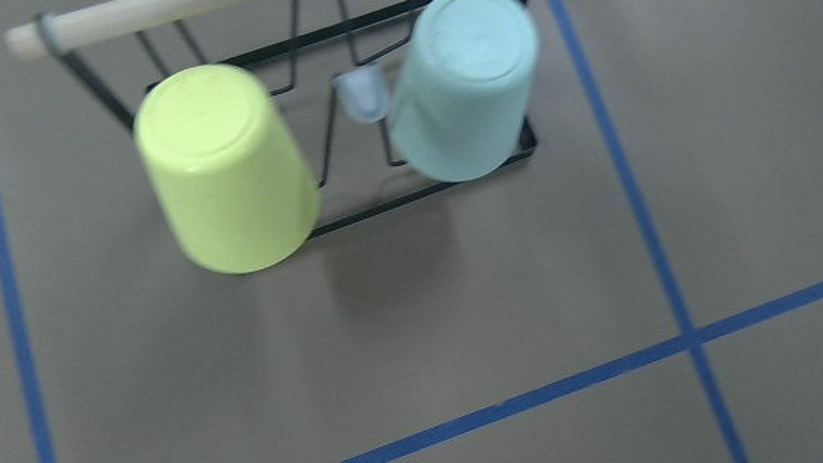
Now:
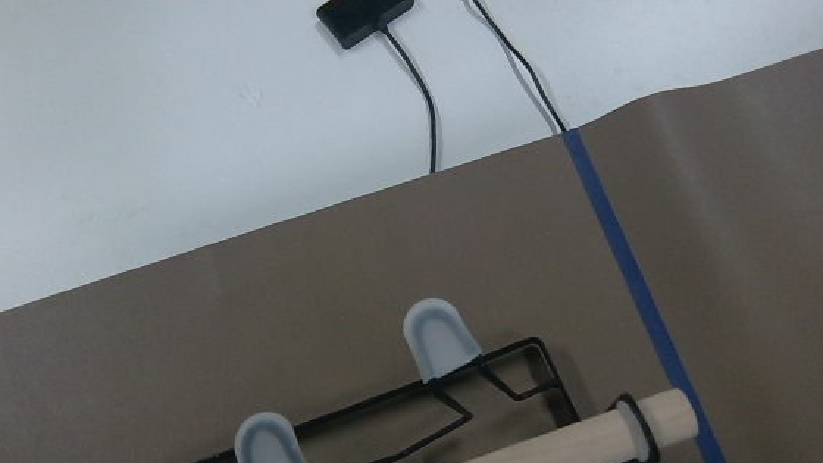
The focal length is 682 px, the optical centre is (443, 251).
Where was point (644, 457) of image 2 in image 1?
moved
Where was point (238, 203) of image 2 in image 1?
out of view
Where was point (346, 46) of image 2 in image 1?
out of view
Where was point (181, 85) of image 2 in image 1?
out of view
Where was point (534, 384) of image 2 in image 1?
hidden
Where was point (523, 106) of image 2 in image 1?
out of view
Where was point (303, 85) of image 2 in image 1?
out of view
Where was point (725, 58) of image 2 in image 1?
out of view
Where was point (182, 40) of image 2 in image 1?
out of view
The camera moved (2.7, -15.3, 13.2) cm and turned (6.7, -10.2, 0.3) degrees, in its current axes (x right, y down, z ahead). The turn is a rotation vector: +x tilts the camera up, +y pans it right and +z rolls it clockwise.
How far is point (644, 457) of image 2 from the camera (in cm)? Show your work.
In image 1: it moved, so can't triangulate
Depth ≈ 18.4 cm
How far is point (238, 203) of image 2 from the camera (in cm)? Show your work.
In image 1: out of view, so can't triangulate
Depth ≈ 54.2 cm
